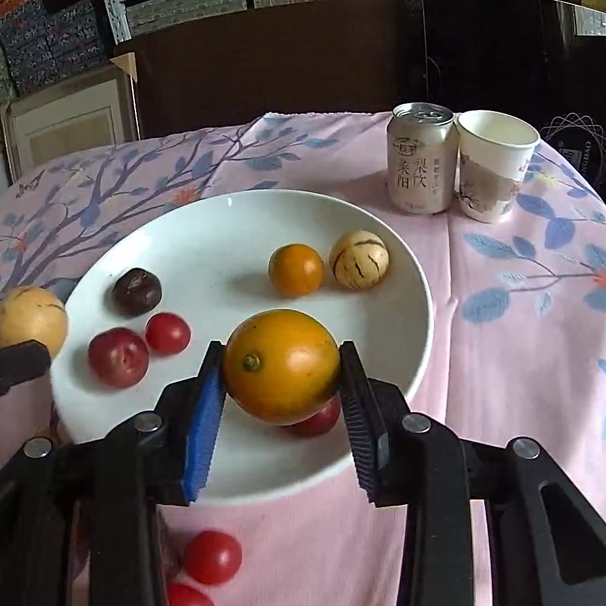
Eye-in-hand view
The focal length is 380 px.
### What does the round orange citrus fruit @ 281,365 measure across?
A) 16mm
B) 34mm
B

